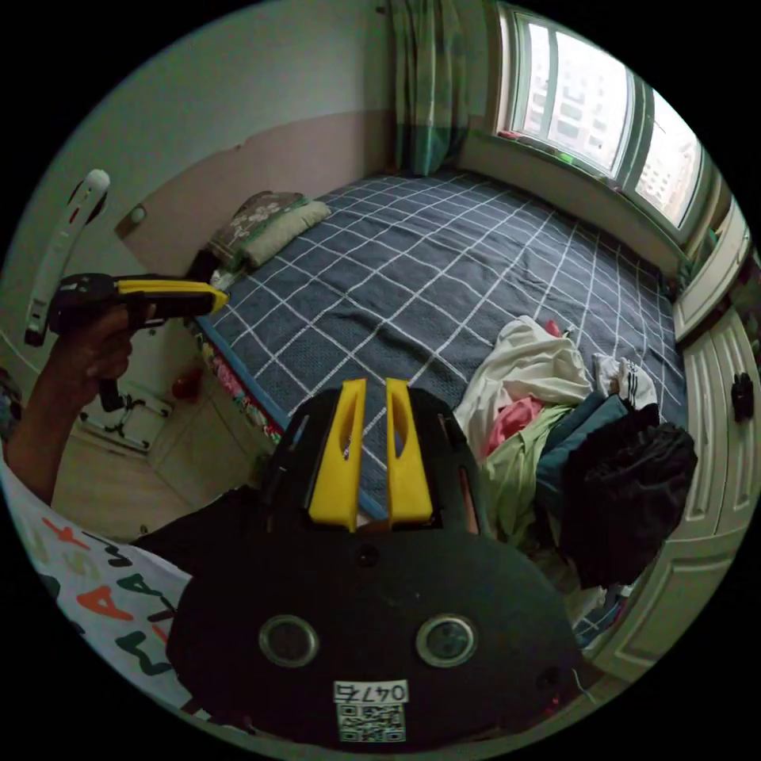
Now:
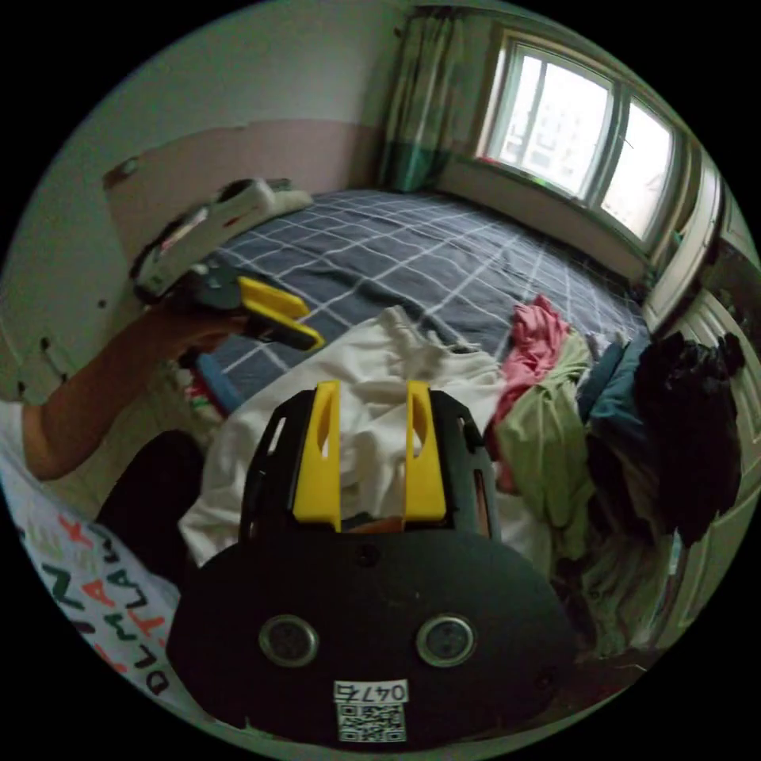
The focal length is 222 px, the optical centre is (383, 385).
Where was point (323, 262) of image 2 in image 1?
[348, 302]
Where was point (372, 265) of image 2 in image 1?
[390, 300]
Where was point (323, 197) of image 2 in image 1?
[342, 196]
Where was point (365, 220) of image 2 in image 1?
[384, 232]
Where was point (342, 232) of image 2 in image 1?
[361, 256]
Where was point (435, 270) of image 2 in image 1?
[448, 298]
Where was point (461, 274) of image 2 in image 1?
[473, 298]
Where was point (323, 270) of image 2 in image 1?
[348, 312]
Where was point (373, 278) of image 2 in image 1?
[390, 319]
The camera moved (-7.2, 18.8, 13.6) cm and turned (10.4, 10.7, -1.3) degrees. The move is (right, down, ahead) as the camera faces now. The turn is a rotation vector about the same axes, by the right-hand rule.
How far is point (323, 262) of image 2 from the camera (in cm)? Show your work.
In image 1: (348, 302)
Lens distortion: too large to triangulate
Depth ≈ 54.1 cm
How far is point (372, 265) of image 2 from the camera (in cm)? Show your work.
In image 1: (390, 300)
Lens distortion: too large to triangulate
Depth ≈ 56.1 cm
